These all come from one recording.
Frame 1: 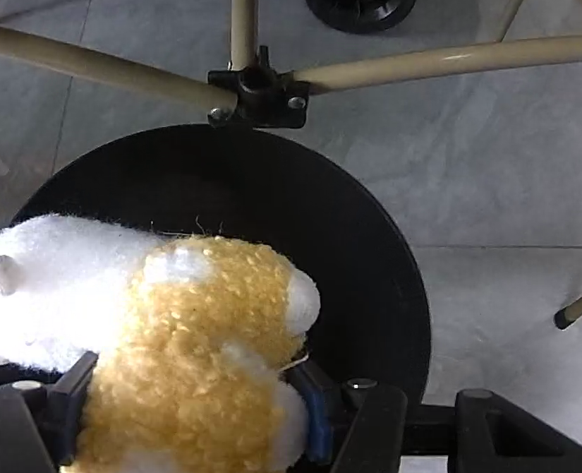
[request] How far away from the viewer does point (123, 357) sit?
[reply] Estimated at 0.112 meters.
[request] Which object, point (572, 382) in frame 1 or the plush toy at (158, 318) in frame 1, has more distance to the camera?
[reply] Farther: point (572, 382) in frame 1
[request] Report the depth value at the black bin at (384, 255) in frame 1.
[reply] Estimated at 0.282 meters.
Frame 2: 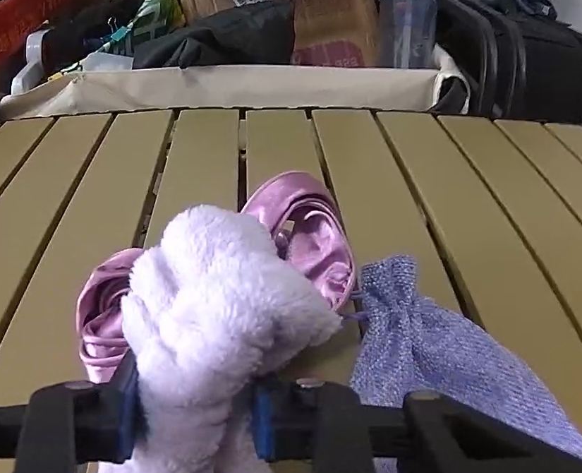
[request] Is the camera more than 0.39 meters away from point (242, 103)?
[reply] Yep.
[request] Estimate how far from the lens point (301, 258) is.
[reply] Somewhere near 0.208 meters.
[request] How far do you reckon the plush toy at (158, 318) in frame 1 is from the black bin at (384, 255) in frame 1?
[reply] Somewhere around 0.179 meters.
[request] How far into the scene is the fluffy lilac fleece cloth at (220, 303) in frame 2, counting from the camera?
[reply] Roughly 0.111 meters.
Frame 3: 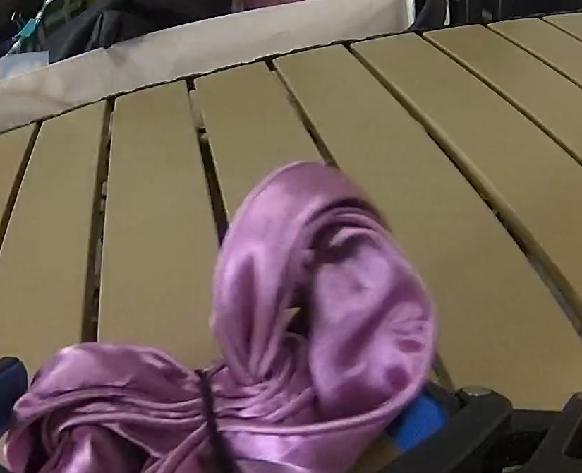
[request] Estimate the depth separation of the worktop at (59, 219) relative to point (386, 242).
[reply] 0.144 meters more distance.
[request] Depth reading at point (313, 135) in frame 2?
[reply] About 0.430 meters.
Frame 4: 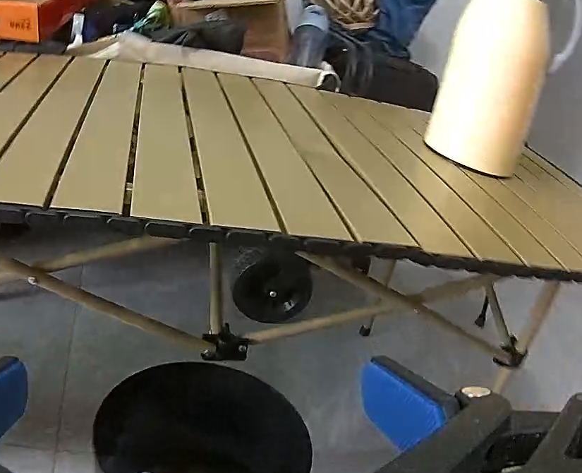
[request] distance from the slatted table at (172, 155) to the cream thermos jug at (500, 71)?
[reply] Roughly 0.437 meters.
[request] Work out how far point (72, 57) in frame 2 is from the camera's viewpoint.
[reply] I'd say 0.563 meters.
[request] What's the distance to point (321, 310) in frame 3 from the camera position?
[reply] Looks like 0.120 meters.
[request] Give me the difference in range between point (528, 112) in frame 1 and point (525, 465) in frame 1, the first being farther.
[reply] 0.674 meters.
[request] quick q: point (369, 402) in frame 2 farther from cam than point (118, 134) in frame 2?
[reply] Nope.
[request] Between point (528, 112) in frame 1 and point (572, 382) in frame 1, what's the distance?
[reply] roughly 0.408 meters
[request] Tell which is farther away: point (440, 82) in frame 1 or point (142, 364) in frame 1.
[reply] It would be point (440, 82) in frame 1.
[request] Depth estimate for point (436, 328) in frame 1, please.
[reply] Depth: 0.554 meters.
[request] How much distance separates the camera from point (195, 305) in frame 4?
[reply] Somewhere near 1.105 meters.
